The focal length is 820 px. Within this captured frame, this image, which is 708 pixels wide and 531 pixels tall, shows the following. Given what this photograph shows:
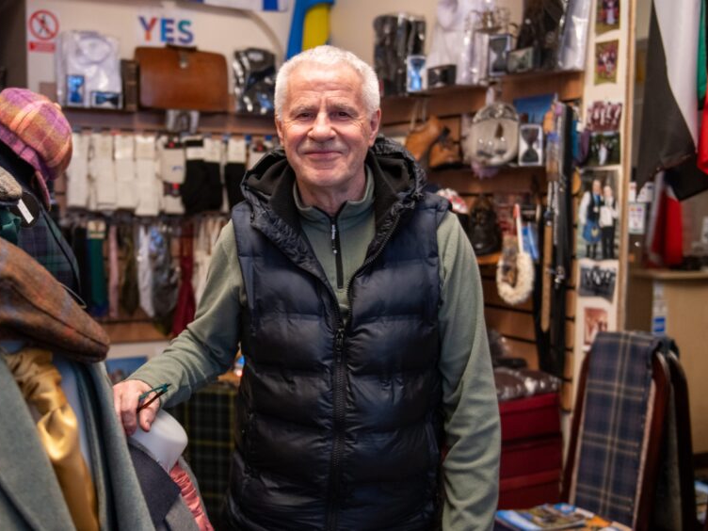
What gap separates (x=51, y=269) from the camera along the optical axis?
2.74m

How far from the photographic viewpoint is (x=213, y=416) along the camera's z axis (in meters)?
3.52

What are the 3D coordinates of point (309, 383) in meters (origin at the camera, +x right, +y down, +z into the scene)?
(-0.09, 0.25, 1.73)

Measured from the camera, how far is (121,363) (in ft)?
18.5

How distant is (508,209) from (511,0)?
111 centimetres

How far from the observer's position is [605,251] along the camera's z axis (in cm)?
377

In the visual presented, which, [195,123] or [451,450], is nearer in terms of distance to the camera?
[451,450]

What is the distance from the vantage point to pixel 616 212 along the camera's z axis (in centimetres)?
373

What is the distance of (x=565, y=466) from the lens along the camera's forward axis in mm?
3683

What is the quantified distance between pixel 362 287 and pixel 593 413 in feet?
6.61

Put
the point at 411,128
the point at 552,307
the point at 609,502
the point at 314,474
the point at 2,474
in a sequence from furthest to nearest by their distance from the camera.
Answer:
the point at 411,128 > the point at 552,307 > the point at 609,502 > the point at 314,474 > the point at 2,474

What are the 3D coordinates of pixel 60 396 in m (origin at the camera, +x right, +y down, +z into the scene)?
(-0.37, 0.16, 1.02)

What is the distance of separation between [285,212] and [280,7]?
15.4ft

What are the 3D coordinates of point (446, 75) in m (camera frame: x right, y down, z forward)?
(0.51, -1.04, 4.50)

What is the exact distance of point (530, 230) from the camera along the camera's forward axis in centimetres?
406

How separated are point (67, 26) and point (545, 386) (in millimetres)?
3981

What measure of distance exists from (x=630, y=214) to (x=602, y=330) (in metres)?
0.55

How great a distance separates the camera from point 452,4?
14.7 feet

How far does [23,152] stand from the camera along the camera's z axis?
9.39 ft

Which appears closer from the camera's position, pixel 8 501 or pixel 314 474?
pixel 8 501

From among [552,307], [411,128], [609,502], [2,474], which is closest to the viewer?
[2,474]

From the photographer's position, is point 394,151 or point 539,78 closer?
point 394,151

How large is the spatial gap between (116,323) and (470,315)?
435 cm
